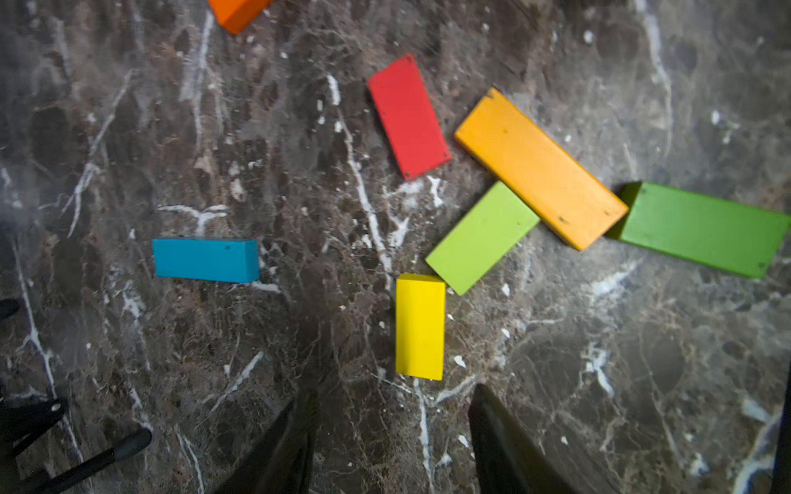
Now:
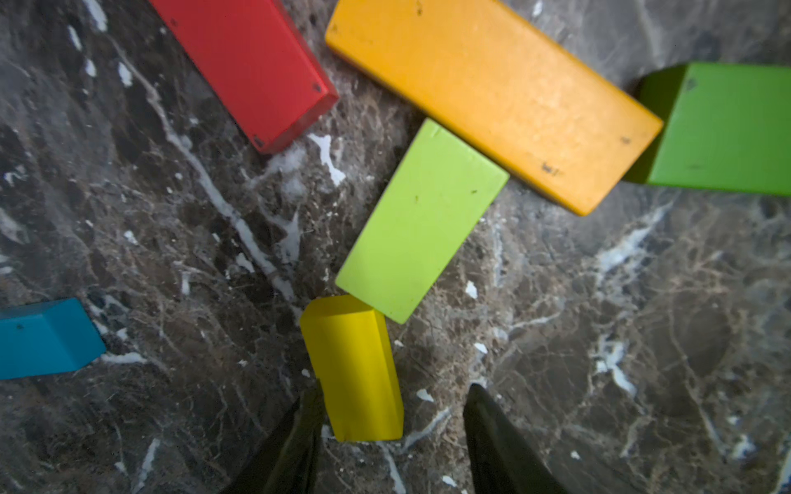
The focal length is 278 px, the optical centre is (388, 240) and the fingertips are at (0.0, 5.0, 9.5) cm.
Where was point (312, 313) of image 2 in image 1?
[402, 278]
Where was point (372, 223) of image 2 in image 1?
[454, 231]
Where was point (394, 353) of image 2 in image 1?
[445, 323]
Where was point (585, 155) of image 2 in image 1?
[584, 216]
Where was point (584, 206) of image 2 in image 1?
[582, 245]
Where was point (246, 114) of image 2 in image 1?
[405, 160]
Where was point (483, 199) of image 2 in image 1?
[522, 229]
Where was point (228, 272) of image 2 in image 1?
[354, 244]
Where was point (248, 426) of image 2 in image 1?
[329, 356]
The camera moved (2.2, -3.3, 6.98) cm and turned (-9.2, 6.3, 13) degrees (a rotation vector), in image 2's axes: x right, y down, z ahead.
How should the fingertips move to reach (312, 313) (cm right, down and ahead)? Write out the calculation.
Match in image 1: (402, 278)
Lens distortion: small
With the camera's turn undone = (402, 278) rotated by (9.2, -6.3, -13) degrees = (375, 233)
Parallax in y = 233 − 313 = -80 px
Pixels from centre = 233 − 240 = -7 px
Depth = (focal length × move down − pixels from centre × move ahead) / parallax = (278 × (-3.3) − (-7) × 6.98) / (-80) = (-917.4 − (-48.86)) / (-80) = -868.54 / (-80) = 10.9 cm
Right of the camera = (x − centre x) × depth / focal length = (312 − 388) × 10.9 / 278 = -3.0 cm
Down from the camera = (y − centre y) × depth / focal length = (313 − 240) × 10.9 / 278 = 2.9 cm
Offset = (right, down, depth) − fingertips = (-3.0, 2.9, 10.9) − (0.0, 5.0, 9.5) = (-3.0, -2.1, 1.4) cm
Would the fingertips close on that exact spot? no
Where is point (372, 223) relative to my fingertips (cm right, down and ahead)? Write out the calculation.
Match in image 1: (454, 231)
Lens distortion: small
With the camera's turn undone = (454, 231) rotated by (9.2, -6.3, -13) degrees = (415, 175)
Parallax in y = 175 − 223 = -48 px
Pixels from centre = 175 − 240 = -65 px
Depth = (focal length × move down − pixels from centre × move ahead) / parallax = (278 × (-3.3) − (-65) × 6.98) / (-48) = (-917.4 − (-453.7)) / (-48) = -463.7 / (-48) = 9.7 cm
Right of the camera = (x − centre x) × depth / focal length = (372 − 388) × 9.7 / 278 = -0.6 cm
Down from the camera = (y − centre y) × depth / focal length = (223 − 240) × 9.7 / 278 = -0.6 cm
Offset = (right, down, depth) − fingertips = (-0.6, -0.6, 9.7) − (0.0, 5.0, 9.5) = (-0.6, -5.6, 0.2) cm
Would the fingertips close on that exact spot? no
